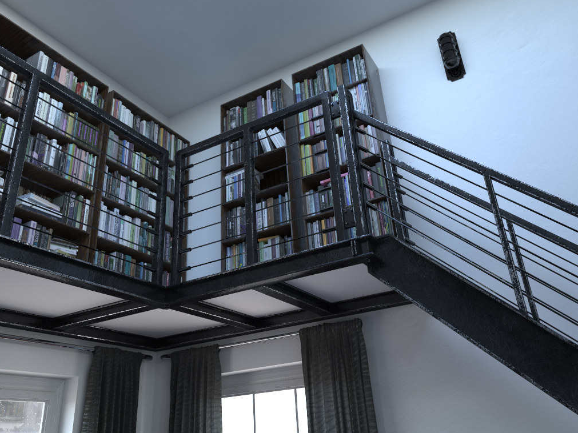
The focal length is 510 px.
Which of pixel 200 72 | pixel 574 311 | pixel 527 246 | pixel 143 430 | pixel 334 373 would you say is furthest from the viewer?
pixel 200 72

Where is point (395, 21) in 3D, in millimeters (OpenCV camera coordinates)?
(789, -1440, 3682)

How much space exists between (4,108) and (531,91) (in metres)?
3.08

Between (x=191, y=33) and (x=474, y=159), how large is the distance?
2.21 meters

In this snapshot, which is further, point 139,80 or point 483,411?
point 139,80

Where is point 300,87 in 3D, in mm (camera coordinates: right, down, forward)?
(82, -926, 3589)

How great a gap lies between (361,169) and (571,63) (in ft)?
5.10

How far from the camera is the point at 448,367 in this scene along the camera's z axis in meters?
2.73

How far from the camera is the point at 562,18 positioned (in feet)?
9.97

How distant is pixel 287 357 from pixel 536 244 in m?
1.62

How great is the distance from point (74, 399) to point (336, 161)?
2178 mm

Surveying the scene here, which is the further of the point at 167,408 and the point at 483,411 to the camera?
the point at 167,408

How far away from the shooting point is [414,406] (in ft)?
9.03

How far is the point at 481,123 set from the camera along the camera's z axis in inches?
121

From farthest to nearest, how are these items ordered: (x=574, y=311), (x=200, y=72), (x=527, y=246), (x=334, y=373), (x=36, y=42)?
(x=200, y=72) > (x=36, y=42) > (x=334, y=373) > (x=527, y=246) > (x=574, y=311)

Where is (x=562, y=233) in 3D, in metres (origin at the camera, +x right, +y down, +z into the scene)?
(1.43, 0.09, 2.66)

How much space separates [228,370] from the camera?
11.2 feet

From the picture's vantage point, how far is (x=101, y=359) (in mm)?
3227

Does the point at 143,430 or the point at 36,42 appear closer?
the point at 36,42

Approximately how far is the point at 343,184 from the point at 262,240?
66 cm

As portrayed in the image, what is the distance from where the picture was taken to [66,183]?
313 centimetres

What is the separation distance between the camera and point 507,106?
303cm

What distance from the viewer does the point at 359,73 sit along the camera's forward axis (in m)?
3.35
